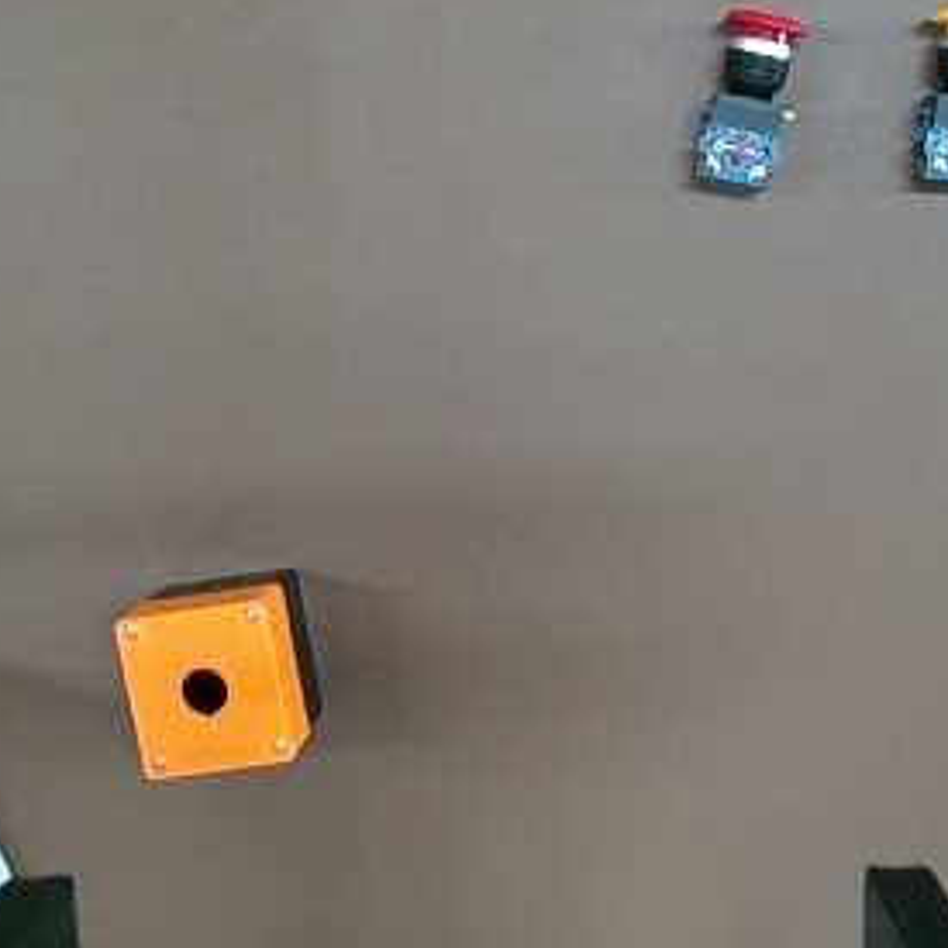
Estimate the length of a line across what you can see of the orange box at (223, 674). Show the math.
Physical size ≈ 8.4 cm
Opposite edges: (127, 687), (312, 663)
Apparent size = √((312 − 127)² + (687 − 663)²) = 187 px
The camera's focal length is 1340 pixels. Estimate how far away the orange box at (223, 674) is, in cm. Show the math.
Depth = focal length × physical size ÷ apparent size = 1340 × 8.4 ÷ 187 = 60.2 cm
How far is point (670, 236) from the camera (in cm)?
63.6
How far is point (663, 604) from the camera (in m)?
0.660
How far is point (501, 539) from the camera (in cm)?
65.9
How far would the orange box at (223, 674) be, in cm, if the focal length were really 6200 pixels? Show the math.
Depth = focal length × physical size ÷ apparent size = 6200 × 8.4 ÷ 187 = 278.5 cm
